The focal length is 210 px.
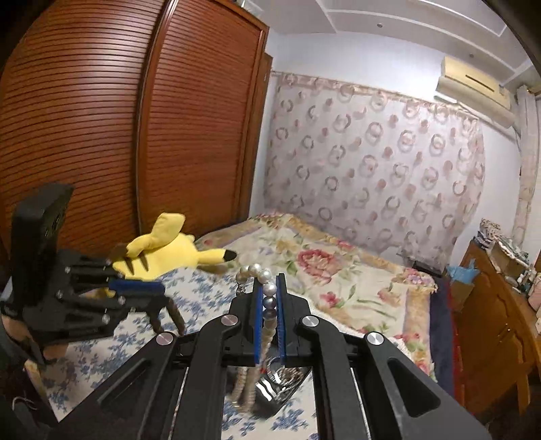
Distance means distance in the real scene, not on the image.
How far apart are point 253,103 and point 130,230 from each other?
1.04 meters

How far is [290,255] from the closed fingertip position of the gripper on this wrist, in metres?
1.06

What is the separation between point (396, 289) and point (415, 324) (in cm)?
27.1

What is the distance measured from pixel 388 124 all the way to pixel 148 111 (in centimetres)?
188.2

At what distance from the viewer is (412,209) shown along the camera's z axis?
5.333ft

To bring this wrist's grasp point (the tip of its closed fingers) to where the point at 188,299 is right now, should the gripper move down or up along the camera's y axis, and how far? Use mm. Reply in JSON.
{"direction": "down", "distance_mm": 120}

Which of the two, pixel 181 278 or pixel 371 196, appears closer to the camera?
pixel 181 278

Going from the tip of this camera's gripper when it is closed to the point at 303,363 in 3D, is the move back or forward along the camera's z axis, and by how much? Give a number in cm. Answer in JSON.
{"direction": "back", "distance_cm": 6.2}

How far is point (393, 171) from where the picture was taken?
164.0cm

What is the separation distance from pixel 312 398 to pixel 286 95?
2398 millimetres

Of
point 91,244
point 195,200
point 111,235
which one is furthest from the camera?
point 195,200

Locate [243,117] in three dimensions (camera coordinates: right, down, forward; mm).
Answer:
(-164, -694, 1174)

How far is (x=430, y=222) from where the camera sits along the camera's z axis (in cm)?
153.8

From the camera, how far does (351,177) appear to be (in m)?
1.88

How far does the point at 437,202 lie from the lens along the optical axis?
57.59 inches

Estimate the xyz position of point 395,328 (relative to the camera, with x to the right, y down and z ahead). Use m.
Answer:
(0.551, 0.439, 0.715)

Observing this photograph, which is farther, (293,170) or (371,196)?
(293,170)

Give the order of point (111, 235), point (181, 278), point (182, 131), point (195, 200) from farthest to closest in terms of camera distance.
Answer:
point (195, 200) → point (182, 131) → point (111, 235) → point (181, 278)

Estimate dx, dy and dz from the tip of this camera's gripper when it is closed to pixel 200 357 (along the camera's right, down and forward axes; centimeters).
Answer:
(-2.5, 0.8, -7.0)

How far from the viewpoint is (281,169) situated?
7.328 feet

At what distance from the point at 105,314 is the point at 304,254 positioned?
1151 mm

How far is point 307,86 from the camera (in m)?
1.78

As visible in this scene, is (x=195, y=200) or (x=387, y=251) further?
(x=387, y=251)

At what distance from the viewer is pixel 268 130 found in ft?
7.09

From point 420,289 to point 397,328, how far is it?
0.42m

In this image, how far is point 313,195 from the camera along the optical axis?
84.02 inches

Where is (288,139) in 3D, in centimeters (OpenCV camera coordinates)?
(20.4, -95.1, 207.9)
